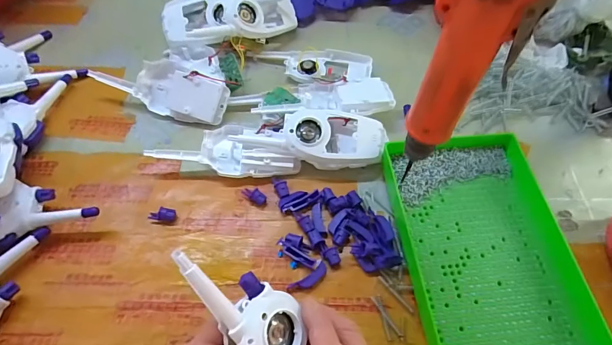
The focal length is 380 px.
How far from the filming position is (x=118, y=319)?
341mm

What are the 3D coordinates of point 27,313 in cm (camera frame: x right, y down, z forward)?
(-25.2, 12.8, 34.3)

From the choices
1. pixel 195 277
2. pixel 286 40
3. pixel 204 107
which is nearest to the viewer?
pixel 195 277

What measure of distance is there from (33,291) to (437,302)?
375 millimetres

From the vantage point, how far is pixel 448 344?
328 mm

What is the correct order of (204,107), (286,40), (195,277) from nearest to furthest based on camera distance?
(195,277) → (204,107) → (286,40)

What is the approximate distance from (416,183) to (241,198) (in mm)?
188

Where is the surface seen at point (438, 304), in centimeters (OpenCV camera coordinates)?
(12.1, 12.0, 34.5)

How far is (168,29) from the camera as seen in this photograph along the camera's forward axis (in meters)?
0.49

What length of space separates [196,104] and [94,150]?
0.13m

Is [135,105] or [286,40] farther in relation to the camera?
[286,40]

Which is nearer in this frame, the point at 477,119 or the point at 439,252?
the point at 439,252

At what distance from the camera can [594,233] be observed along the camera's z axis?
40.1 centimetres

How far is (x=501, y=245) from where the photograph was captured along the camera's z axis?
0.38m

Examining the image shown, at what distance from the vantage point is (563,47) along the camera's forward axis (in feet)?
1.70

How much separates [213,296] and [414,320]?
0.649 feet

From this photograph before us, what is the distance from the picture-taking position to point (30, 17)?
54.2 cm

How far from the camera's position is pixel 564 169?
0.45 metres

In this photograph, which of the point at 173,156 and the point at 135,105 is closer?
the point at 173,156

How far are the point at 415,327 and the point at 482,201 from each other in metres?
0.15

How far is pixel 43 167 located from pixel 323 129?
31.5 cm

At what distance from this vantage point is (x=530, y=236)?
1.251 feet

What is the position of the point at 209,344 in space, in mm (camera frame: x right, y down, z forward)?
(-66, 117, 257)
